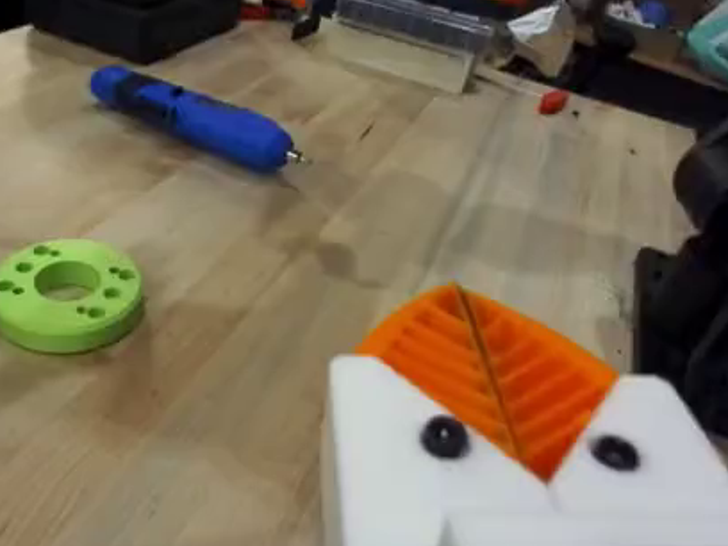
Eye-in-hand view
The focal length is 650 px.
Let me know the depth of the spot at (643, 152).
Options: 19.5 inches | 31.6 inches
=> 31.6 inches
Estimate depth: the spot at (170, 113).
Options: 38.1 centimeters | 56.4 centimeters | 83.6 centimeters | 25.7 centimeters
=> 56.4 centimeters
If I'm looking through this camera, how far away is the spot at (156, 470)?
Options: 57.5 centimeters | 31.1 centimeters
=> 31.1 centimeters
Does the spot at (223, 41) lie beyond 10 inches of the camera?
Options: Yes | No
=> Yes
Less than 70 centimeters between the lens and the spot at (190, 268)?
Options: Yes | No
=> Yes
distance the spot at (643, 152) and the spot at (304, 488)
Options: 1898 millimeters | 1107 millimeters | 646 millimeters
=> 646 millimeters
